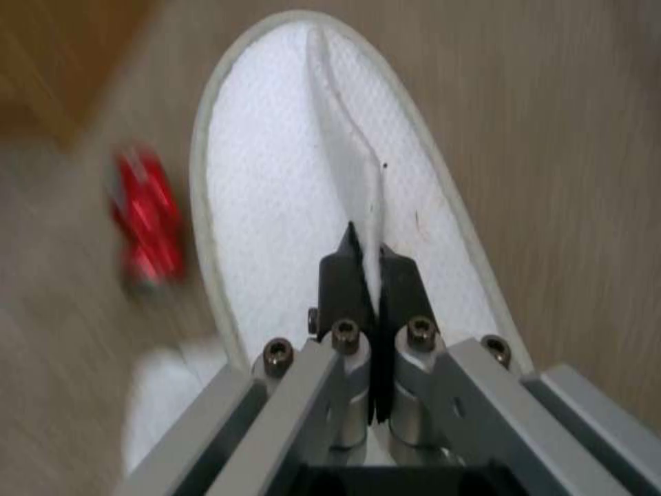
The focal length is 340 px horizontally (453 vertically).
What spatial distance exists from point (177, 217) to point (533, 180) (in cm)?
40.3

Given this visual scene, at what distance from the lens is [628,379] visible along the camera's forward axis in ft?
0.920

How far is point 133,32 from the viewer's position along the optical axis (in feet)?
1.728

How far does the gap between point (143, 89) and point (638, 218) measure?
2.205 ft

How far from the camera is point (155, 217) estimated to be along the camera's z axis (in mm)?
350

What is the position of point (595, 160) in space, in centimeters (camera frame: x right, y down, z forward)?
(30.8, -7.8, 38.3)

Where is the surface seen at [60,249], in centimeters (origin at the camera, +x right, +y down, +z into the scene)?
(-33.5, 0.0, 41.6)

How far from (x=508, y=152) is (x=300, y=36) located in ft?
1.051

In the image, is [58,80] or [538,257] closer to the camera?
[538,257]

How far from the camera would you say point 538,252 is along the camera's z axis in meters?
0.340

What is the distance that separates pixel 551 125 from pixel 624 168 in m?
0.085

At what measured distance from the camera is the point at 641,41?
0.464m

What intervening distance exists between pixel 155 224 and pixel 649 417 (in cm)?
46.1

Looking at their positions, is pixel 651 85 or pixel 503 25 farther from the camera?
pixel 503 25

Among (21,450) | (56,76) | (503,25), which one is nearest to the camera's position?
(21,450)

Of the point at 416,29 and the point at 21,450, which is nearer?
the point at 21,450

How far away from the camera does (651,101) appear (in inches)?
16.22

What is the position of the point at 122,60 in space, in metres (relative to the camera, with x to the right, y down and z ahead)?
(-0.316, -0.217, 0.510)

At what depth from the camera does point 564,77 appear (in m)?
0.451

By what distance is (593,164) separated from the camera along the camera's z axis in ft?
1.248

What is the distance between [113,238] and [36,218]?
0.128 m

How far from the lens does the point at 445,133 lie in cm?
43.0

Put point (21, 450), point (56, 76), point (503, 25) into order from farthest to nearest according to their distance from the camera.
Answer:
point (503, 25), point (56, 76), point (21, 450)
